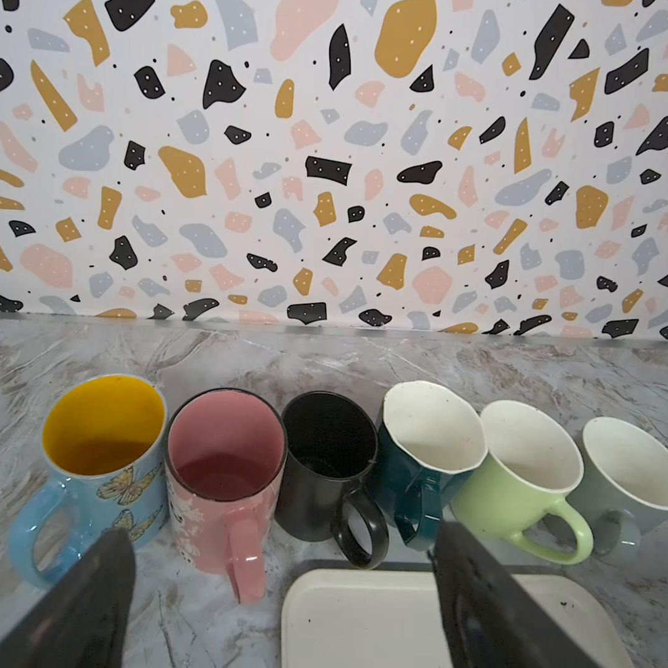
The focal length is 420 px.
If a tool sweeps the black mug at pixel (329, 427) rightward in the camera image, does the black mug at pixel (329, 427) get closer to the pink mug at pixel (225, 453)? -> No
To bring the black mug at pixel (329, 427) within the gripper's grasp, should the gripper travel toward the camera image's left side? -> No
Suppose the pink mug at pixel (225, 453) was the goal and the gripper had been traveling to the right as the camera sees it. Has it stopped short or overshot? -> Overshot
